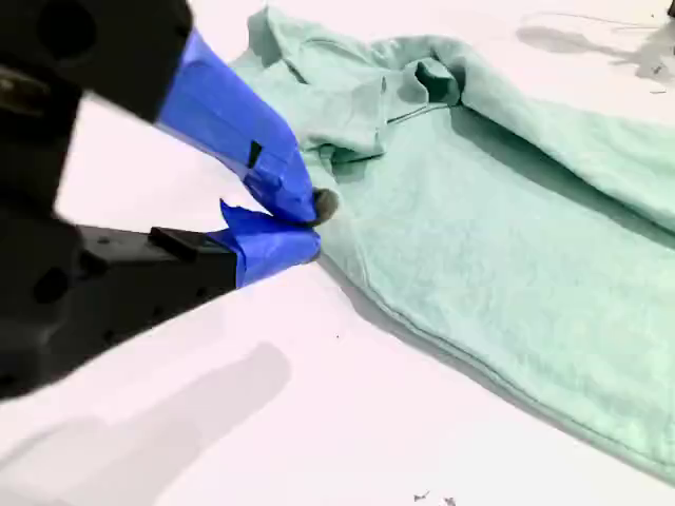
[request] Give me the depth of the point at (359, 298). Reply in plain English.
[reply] 15.9 cm from the camera.
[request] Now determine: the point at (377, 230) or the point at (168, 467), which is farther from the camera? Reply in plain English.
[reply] The point at (377, 230) is more distant.
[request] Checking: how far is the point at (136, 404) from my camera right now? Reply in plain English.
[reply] It's 12.9 cm away.
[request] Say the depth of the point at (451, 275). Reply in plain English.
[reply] Close to 16.6 cm.
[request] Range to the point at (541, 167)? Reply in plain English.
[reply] The point at (541, 167) sits about 22.0 cm away.
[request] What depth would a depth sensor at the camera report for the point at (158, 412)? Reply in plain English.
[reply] 12.7 cm from the camera.
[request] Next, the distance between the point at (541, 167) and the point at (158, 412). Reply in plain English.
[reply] Close to 19.3 cm.
